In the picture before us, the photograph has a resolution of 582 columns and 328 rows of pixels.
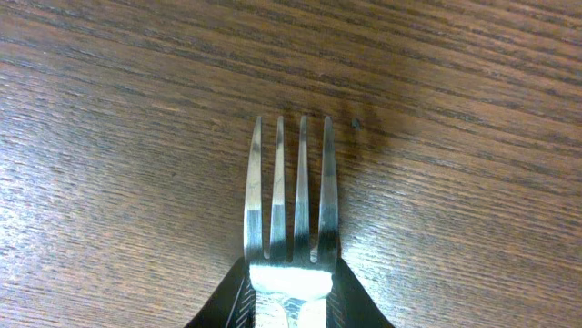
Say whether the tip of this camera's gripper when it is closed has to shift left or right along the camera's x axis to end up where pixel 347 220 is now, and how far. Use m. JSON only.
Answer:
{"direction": "right", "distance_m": 0.019}

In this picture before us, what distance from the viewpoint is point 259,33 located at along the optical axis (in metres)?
0.076

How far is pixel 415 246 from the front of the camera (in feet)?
0.309

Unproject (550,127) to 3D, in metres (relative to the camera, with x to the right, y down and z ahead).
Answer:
(0.074, -0.010, 0.082)

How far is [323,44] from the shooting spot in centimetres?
7.6

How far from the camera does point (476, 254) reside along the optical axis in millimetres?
95

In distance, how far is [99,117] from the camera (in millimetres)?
83

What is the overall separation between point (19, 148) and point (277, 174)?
3.01 inches

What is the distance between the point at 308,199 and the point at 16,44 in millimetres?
89

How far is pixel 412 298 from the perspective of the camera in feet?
0.330

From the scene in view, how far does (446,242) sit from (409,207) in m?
0.018

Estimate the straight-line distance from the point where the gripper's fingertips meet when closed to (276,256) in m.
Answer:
0.009

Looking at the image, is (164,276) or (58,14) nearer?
(58,14)

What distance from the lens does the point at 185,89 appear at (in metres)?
0.080

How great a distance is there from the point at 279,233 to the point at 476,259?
6.5 cm

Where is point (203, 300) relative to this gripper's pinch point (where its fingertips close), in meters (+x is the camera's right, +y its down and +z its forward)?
(-0.029, 0.013, 0.007)

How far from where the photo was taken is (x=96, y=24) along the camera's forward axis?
0.247 ft

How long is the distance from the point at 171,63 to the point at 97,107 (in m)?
0.025

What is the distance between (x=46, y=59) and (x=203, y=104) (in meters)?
0.043

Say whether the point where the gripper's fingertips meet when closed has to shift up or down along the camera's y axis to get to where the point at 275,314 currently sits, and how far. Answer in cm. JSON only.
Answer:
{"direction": "down", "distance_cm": 1.8}

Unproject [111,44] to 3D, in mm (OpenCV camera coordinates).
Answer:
(-47, -31, 77)

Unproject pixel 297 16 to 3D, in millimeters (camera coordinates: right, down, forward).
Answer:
(2, -37, 74)

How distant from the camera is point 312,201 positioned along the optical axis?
8.9 cm
